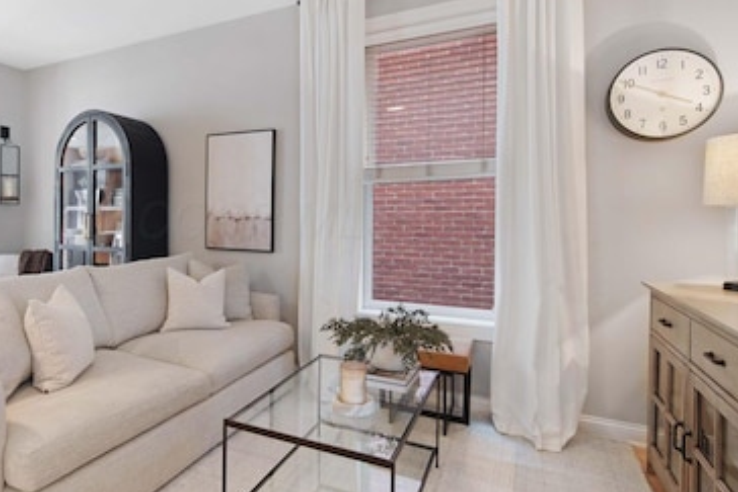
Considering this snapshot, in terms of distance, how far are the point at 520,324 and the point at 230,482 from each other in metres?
1.73

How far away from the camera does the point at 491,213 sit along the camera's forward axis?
3.18m

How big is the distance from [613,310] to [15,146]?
17.0 feet

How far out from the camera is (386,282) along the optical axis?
11.2 ft

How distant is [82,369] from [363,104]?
226cm

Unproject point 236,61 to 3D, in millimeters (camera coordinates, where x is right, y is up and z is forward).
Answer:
(-1061, 1445, 3515)

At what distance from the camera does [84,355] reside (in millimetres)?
1941

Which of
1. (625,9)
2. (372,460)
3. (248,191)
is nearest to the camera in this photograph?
(372,460)

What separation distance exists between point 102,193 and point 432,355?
281 cm

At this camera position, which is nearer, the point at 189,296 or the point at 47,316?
the point at 47,316

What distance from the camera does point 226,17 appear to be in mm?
3455

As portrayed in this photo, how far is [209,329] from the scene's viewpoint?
2.88 meters

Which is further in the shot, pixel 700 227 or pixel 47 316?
pixel 700 227

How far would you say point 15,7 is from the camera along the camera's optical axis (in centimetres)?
293

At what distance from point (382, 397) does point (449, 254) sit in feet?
4.51

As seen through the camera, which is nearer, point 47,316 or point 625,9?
point 47,316

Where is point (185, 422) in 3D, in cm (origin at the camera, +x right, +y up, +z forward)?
(-86, -81, 210)

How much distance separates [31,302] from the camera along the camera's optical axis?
1828 mm

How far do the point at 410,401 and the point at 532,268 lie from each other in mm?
1132

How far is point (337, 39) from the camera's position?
10.2 feet

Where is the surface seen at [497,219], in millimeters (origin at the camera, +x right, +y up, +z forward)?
(662, 160, 2886)

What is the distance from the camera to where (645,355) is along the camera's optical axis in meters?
2.89

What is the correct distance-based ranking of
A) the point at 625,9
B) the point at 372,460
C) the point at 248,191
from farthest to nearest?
the point at 248,191, the point at 625,9, the point at 372,460
